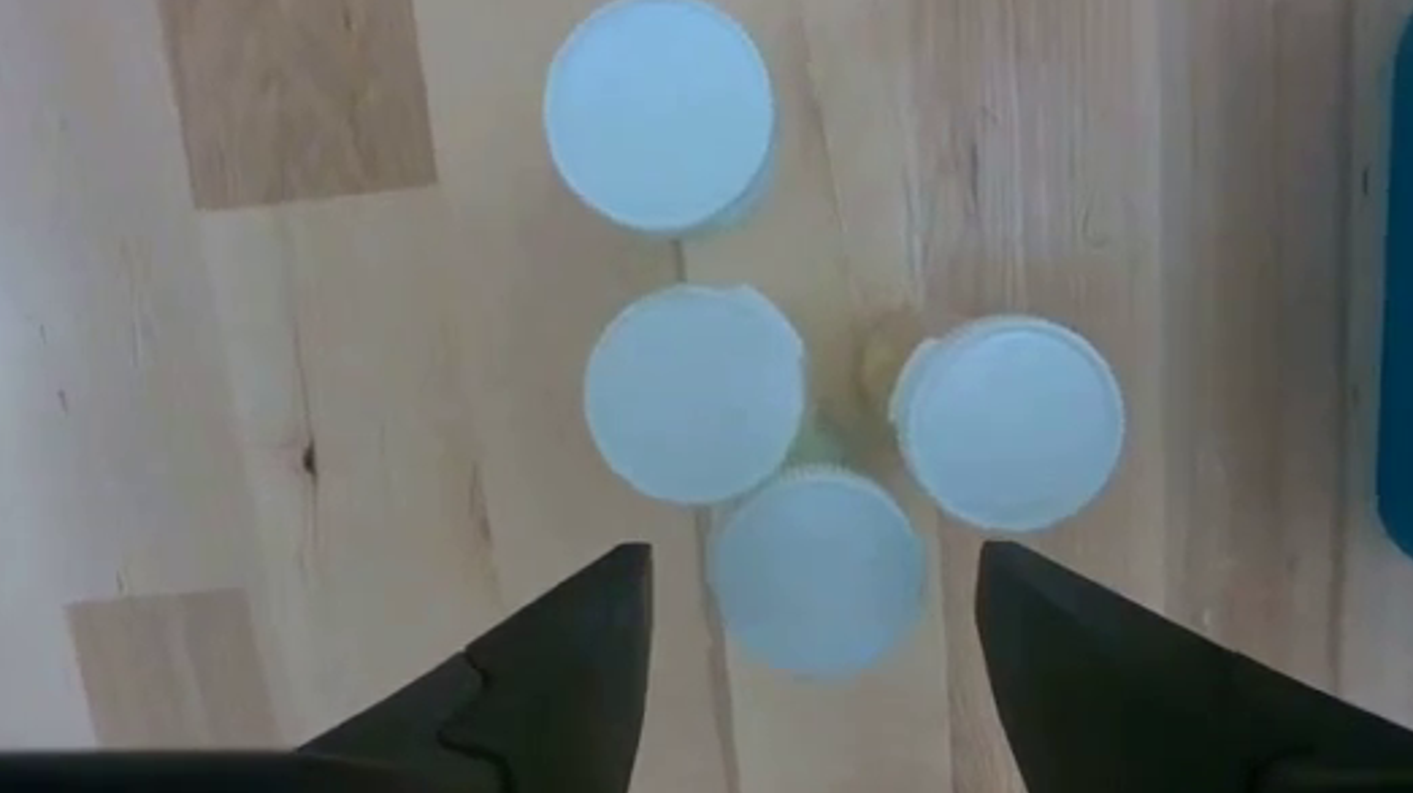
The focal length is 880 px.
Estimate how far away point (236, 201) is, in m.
0.16
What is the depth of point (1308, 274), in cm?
16.2
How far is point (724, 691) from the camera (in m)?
0.18
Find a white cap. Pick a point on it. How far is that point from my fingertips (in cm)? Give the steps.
Where the fingertips would meet: pixel (824, 575), depth ≈ 10.9 cm
White cap: pixel (661, 112), depth ≈ 10.0 cm
Forward = object depth − fingertip depth = 10.0 − 10.9 = -0.9 cm
Right of the fingertips ≈ -1.9 cm
Down from the fingertips ≈ -5.4 cm
Straight-line distance = √(forward² + right² + down²) = √((-0.9)² + (-1.9)² + (-5.4)²) = 5.8 cm
